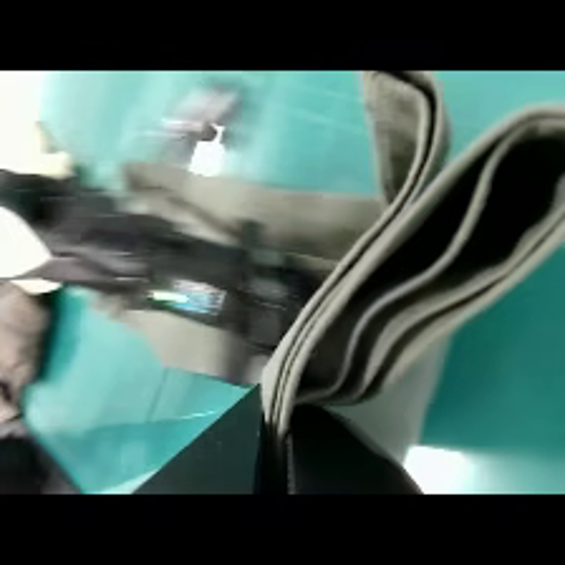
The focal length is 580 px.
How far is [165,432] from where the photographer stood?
612 mm

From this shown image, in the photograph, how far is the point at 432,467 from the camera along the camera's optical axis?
1.363ft

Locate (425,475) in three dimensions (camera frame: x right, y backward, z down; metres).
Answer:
(0.130, -0.419, 0.117)

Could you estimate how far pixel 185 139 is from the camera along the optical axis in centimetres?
61.0

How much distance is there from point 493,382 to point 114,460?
1.444 ft

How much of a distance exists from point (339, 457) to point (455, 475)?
326 millimetres

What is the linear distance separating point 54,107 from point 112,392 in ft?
1.336

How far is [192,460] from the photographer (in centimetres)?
11.8

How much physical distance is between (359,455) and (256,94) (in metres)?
0.494

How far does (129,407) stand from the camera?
65.4 cm

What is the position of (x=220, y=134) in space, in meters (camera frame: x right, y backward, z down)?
(-0.025, -0.576, -0.178)

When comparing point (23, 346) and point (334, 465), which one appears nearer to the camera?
point (334, 465)

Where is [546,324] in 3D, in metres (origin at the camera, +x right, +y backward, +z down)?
(0.193, -0.373, 0.007)

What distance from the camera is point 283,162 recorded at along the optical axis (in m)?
0.519

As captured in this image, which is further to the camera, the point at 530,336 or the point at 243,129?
the point at 243,129

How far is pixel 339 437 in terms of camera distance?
0.126 m

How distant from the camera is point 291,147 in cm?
51.5

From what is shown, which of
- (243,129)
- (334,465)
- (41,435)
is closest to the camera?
(334,465)

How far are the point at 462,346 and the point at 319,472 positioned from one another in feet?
1.071

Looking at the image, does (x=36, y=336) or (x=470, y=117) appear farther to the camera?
(x=36, y=336)

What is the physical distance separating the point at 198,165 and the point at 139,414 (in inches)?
10.96

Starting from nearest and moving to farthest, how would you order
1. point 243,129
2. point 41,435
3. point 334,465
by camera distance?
point 334,465 < point 243,129 < point 41,435

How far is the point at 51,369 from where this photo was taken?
76.7cm
